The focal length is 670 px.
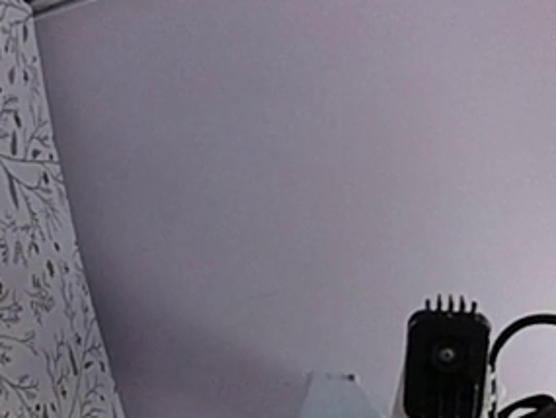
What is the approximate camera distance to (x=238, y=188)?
77.7cm

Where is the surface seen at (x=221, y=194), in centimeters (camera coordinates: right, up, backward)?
(-6.6, 1.7, -77.6)

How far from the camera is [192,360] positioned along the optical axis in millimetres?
764

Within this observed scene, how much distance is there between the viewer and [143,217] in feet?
2.534

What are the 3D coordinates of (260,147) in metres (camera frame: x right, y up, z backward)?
(-0.021, 0.072, -0.780)

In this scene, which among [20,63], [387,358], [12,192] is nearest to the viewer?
[12,192]

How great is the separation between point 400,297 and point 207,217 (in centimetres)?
24.6

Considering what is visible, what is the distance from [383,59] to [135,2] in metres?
0.315

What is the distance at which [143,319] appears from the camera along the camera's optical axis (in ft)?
2.508

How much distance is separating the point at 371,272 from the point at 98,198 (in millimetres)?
335

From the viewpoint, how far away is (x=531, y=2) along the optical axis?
790 mm

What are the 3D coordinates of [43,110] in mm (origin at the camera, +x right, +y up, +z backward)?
(-267, 112, -723)

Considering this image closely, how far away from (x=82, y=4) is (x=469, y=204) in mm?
540

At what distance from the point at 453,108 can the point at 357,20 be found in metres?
0.159

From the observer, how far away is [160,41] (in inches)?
31.07

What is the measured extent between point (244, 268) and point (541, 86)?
0.432 m

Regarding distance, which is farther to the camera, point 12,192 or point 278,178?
point 278,178

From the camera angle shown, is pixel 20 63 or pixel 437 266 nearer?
pixel 20 63

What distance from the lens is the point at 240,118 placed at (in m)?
0.783

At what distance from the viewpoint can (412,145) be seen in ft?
2.563

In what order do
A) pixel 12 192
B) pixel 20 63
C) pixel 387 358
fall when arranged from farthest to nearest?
pixel 387 358 → pixel 20 63 → pixel 12 192

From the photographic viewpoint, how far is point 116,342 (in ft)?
2.497
